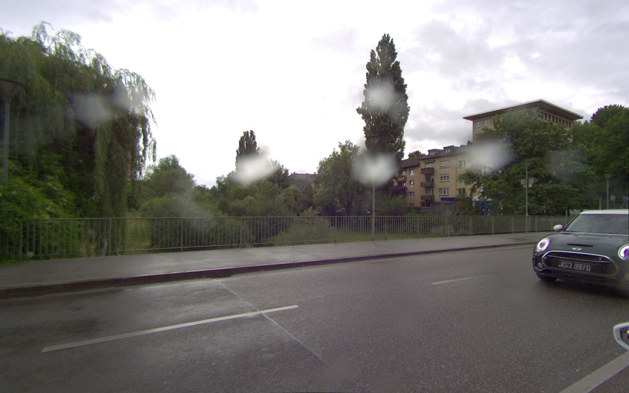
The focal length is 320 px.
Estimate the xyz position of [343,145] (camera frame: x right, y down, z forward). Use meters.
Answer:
(6.23, -11.83, 74.52)

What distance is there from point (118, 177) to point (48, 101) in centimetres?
369

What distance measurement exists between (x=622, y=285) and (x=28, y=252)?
13183mm

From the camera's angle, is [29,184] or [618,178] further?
[618,178]

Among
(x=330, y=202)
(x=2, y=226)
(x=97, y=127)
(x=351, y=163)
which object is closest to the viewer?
(x=2, y=226)

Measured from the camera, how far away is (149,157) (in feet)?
52.5

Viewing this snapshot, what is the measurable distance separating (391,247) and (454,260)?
2441 millimetres

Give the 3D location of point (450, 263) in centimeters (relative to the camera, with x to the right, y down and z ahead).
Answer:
(346, 162, 838)

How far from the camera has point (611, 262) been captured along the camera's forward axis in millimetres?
5698

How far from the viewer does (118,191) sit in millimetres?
13531

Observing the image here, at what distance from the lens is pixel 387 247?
11.0 m

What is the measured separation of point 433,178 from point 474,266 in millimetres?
67464

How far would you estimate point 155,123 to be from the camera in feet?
50.8

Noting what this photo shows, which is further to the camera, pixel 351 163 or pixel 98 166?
pixel 351 163

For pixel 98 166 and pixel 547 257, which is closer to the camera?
pixel 547 257

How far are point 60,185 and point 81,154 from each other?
2869mm

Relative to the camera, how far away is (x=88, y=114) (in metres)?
12.2

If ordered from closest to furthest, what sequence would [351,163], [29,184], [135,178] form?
[29,184] < [135,178] < [351,163]

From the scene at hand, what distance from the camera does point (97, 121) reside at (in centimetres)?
1240

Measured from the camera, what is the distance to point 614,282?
5861mm

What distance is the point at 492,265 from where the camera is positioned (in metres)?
8.15

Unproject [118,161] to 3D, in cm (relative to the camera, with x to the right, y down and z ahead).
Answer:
(-808, -144, 1317)

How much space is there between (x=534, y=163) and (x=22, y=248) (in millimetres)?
44375
